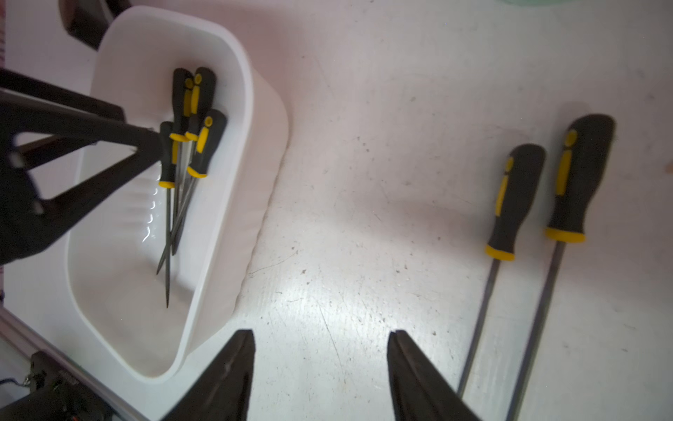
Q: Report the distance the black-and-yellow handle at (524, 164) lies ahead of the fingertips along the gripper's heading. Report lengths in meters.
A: 0.067 m
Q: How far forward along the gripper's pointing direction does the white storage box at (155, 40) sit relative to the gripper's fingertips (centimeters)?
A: 17.4 cm
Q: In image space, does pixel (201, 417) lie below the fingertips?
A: Yep
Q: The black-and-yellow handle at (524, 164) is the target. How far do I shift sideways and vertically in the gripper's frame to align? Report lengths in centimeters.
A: Right by 11.0 cm and up by 5.1 cm
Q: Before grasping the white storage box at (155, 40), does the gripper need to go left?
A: Yep
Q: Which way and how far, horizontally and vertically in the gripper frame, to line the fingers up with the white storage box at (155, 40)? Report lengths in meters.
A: Left by 0.146 m and up by 0.119 m
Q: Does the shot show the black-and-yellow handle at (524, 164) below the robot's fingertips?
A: Nope
